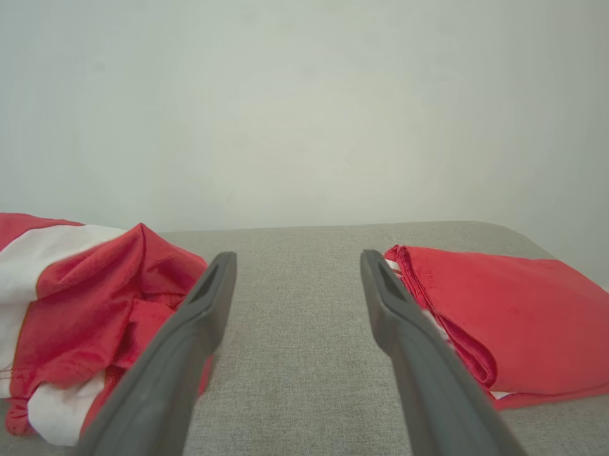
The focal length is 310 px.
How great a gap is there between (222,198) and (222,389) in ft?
1.502

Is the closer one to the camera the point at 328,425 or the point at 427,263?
the point at 328,425

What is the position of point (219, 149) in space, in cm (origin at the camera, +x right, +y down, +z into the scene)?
(-15.7, -14.5, 59.1)

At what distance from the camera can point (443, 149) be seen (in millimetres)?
590

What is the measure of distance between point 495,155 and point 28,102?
2.809ft

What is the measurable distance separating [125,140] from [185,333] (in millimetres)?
618

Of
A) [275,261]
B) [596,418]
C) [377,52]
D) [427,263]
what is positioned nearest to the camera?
[596,418]

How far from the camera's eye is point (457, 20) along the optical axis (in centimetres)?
51.0

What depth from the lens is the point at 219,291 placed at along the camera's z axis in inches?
3.58

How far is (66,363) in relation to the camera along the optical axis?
7.59 inches

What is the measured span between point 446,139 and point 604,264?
0.504m

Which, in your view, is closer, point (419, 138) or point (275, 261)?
point (275, 261)

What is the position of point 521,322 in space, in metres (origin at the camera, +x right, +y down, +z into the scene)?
(0.172, 0.074, 0.235)

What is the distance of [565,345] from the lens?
21.6 cm

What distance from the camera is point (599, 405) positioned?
0.644ft

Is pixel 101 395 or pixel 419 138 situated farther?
pixel 419 138

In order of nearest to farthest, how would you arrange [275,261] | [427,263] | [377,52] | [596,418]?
1. [596,418]
2. [427,263]
3. [275,261]
4. [377,52]

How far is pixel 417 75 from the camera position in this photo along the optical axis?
0.544 m

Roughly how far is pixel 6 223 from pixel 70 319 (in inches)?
3.22

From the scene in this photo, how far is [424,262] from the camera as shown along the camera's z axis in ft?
0.945

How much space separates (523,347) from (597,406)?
6.4 centimetres

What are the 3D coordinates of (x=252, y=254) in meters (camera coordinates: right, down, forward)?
(-0.066, 0.033, 0.395)

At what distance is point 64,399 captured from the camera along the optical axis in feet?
0.586
